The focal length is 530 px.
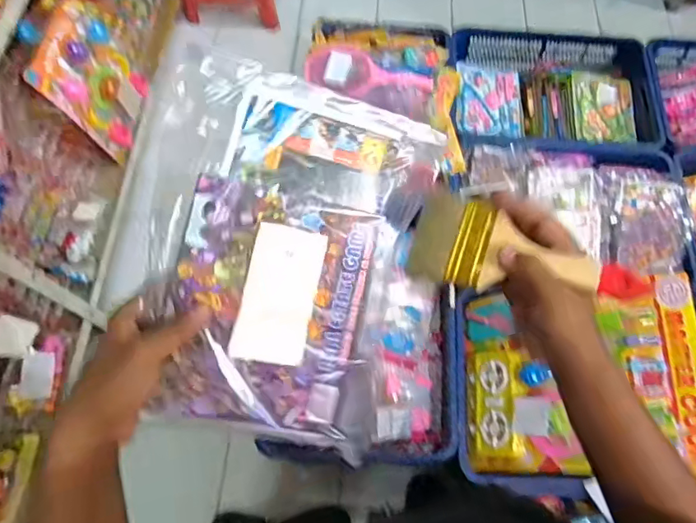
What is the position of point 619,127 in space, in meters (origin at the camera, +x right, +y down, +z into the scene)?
(0.828, -0.408, 1.483)

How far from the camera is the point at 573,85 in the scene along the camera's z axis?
1.550 meters

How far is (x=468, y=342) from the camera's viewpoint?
1159 mm

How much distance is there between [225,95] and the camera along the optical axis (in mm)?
456

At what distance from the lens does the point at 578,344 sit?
40.2 cm

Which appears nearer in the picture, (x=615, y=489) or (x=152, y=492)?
(x=615, y=489)

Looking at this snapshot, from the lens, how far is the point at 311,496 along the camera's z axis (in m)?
1.400

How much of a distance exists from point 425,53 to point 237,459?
47.66 inches

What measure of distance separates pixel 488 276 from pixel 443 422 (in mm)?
920

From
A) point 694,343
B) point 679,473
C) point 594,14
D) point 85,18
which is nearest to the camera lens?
point 679,473

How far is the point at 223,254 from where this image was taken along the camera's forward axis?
43.4 cm

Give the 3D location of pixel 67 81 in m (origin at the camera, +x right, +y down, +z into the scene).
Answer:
(-0.701, -0.459, 1.387)

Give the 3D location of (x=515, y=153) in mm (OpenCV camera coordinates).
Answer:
(453, -291, 1350)

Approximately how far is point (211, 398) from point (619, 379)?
12.60 inches

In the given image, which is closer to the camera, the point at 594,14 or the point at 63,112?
the point at 63,112

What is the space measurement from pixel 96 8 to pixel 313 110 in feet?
4.497

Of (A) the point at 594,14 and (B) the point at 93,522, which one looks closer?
(B) the point at 93,522

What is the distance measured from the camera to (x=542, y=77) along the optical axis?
1.581 metres

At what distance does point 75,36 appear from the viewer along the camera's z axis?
4.622ft

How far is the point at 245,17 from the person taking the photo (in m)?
2.070

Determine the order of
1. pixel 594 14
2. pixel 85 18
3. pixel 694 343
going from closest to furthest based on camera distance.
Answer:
1. pixel 694 343
2. pixel 85 18
3. pixel 594 14

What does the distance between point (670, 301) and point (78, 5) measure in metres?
1.604

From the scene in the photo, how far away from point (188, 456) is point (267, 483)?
0.213 meters
